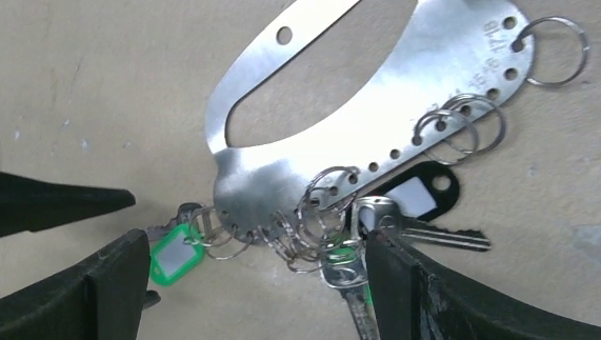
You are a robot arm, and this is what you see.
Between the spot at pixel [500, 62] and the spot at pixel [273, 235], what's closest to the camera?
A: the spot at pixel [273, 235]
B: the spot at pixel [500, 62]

B

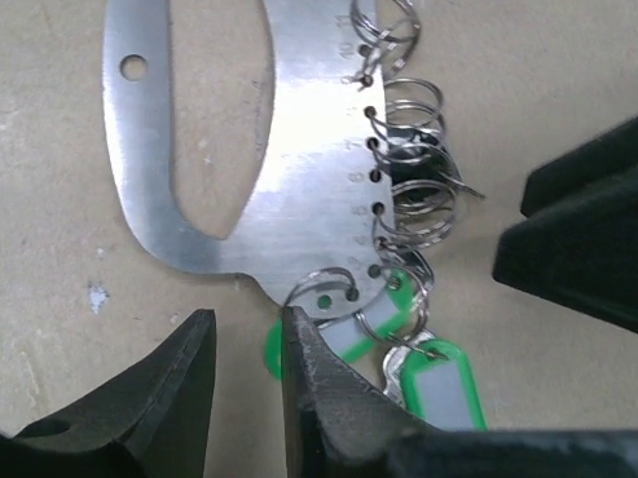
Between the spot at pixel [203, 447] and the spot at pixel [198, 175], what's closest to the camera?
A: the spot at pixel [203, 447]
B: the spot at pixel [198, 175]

A

